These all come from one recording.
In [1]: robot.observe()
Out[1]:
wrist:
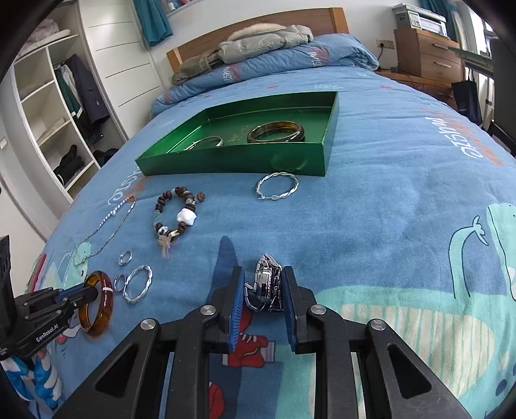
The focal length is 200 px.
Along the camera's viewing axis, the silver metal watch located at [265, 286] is 10 centimeters out.
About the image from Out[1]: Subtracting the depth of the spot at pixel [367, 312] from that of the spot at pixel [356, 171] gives 8 centimeters.
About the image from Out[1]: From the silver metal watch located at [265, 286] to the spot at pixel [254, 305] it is 2 centimeters.
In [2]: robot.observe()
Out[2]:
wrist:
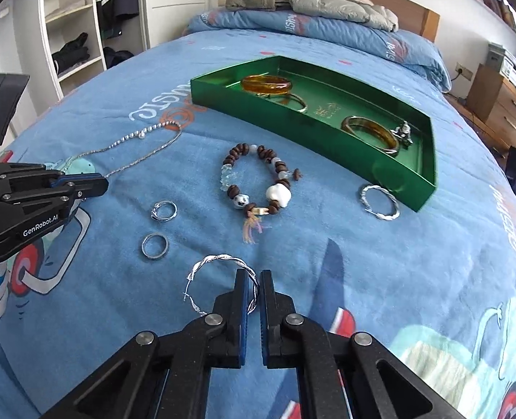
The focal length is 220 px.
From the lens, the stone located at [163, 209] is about 16 centimeters away.
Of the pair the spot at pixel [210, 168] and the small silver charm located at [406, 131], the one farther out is the small silver charm located at [406, 131].
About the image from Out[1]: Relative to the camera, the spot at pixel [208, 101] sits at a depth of 70 centimeters.
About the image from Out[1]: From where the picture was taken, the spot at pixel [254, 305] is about 11 centimeters away.
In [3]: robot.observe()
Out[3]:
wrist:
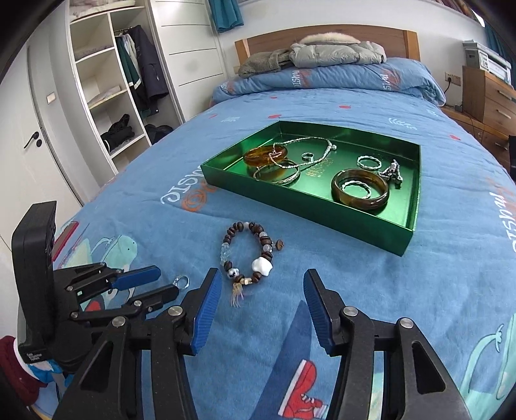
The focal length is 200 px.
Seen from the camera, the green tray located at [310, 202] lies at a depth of 20 centimeters.
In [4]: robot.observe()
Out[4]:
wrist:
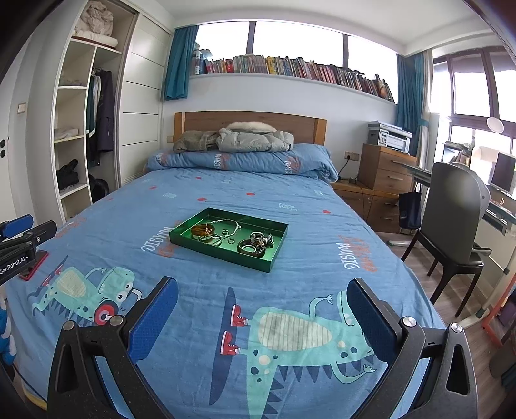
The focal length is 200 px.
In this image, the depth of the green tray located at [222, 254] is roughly 48 centimeters.
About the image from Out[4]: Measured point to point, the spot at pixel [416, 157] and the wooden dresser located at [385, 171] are 50 centimeters apart.
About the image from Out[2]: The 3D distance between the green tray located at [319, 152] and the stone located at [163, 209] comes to 15 centimeters.
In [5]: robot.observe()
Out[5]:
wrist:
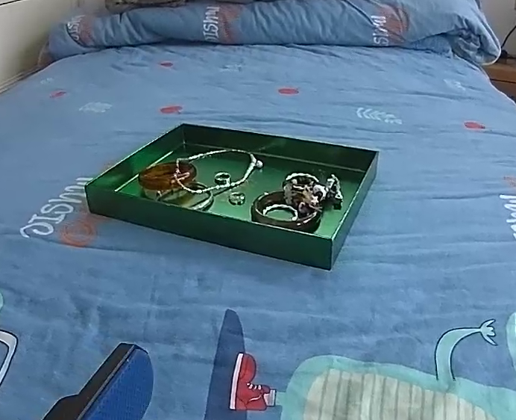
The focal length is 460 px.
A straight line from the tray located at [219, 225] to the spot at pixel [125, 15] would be 129 centimeters long.
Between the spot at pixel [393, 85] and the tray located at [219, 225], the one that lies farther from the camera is the spot at pixel [393, 85].
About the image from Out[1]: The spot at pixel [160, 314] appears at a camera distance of 12 centimeters.
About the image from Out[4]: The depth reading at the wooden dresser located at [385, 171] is 158 centimeters.
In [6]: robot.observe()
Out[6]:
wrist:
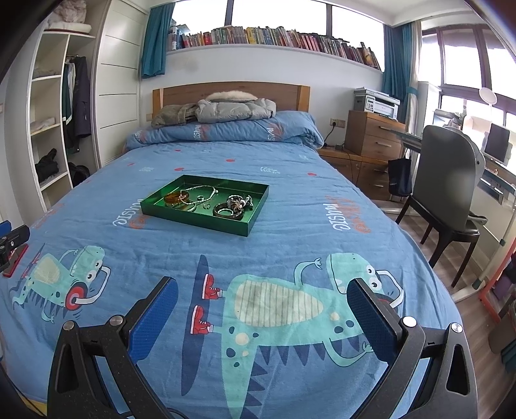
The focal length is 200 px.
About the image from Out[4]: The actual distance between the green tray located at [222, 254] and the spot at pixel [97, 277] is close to 35 centimeters.
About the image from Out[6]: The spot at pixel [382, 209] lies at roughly 162 centimeters from the camera.
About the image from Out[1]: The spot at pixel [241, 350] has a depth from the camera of 10 centimeters.
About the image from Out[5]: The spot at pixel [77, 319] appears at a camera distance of 38 centimeters.
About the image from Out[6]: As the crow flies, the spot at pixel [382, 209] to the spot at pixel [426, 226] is 53 centimeters.
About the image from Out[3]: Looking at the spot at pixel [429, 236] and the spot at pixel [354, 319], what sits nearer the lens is the spot at pixel [354, 319].
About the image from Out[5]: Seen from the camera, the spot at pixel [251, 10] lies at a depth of 140 centimeters.
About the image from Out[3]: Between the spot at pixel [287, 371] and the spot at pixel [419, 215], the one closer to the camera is the spot at pixel [287, 371].
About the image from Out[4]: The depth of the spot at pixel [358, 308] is 9 centimeters.
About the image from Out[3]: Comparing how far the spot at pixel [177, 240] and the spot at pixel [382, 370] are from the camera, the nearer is the spot at pixel [382, 370].
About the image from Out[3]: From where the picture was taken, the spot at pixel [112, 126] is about 96 centimeters away.
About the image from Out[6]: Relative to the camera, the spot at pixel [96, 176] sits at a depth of 75 centimeters.
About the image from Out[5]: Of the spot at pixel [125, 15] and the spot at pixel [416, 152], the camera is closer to the spot at pixel [416, 152].
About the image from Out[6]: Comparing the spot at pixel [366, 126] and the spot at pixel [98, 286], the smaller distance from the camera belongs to the spot at pixel [98, 286].
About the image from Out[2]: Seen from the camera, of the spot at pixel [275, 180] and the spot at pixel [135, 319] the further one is the spot at pixel [275, 180].
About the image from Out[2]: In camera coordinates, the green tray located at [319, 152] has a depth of 20 centimeters.
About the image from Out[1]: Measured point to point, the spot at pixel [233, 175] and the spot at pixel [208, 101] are 69 centimeters apart.
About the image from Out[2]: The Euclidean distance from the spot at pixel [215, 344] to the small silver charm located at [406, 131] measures 31 centimeters.
